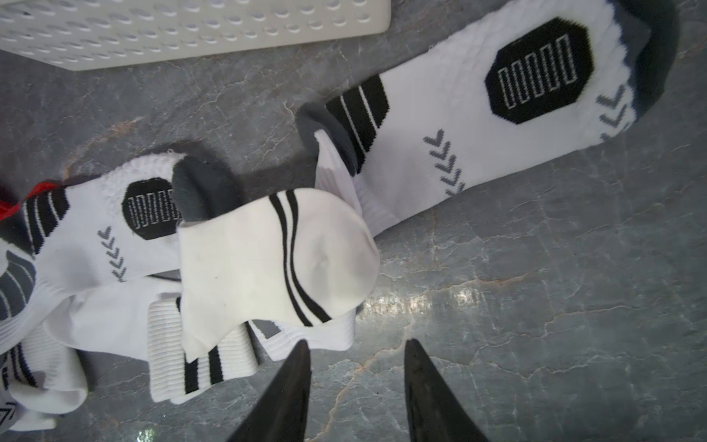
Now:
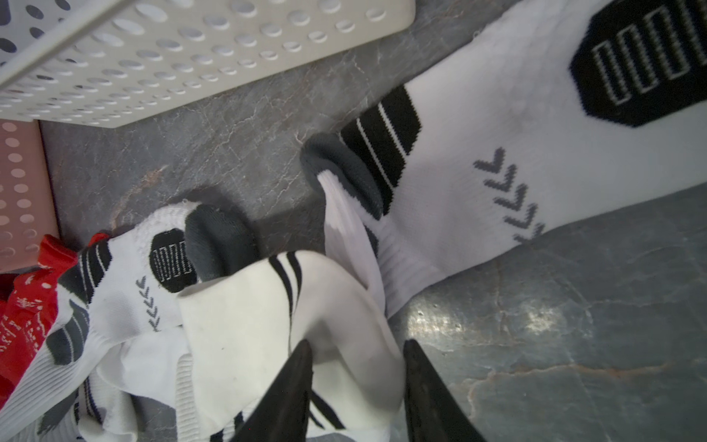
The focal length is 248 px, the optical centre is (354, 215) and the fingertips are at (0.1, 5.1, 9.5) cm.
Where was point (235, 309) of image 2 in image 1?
[232, 241]
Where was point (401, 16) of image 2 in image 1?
[381, 22]
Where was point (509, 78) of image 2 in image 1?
[449, 82]
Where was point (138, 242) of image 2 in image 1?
[106, 191]
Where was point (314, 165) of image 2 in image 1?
[311, 125]
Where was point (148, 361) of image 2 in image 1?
[105, 314]
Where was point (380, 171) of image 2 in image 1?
[357, 139]
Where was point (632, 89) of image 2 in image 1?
[517, 100]
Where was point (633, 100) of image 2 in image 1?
[517, 107]
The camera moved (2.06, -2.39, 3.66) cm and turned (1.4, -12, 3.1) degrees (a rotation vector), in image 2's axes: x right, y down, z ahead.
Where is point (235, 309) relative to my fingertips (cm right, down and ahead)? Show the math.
Match in image 1: (232, 241)
Lens distortion: small
With the camera's turn undone = (232, 241) rotated by (-1.4, 12, -3.1) degrees = (293, 250)
Disparity in y = 250 - 309 = -59 px
Pixels from centre = 250 - 215 = 35 px
Depth = (focal length * move down - pixels from centre * move ahead) / disparity = (248 * (-2.39) - 35 * 3.66) / (-59) = (-592.72 - 128.1) / (-59) = -720.82 / (-59) = 12.2 cm
Right of the camera ~ -5.9 cm
Down from the camera ~ 4.3 cm
Offset = (right, down, depth) - fingertips = (-5.9, 4.3, 12.2) - (0.1, 5.1, 9.5) = (-6.0, -0.8, 2.7) cm
Between the fingers? no
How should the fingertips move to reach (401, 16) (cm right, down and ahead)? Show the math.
Match in image 1: (381, 22)
Lens distortion: small
With the camera's turn undone = (381, 22) rotated by (-1.4, 12, -3.1) degrees = (424, 21)
Disparity in x = 424 - 401 = 23 px
Pixels from centre = 424 - 354 = 70 px
Depth = (focal length * move right - pixels from centre * move ahead) / disparity = (248 * 2.06 - 70 * 3.66) / 23 = (510.88 - 256.2) / 23 = 254.68 / 23 = 11.1 cm
Right of the camera ~ 2.1 cm
Down from the camera ~ -8.3 cm
Offset = (right, down, depth) - fingertips = (2.1, -8.3, 11.1) - (0.1, 5.1, 9.5) = (2.0, -13.4, 1.6) cm
Between the fingers? no
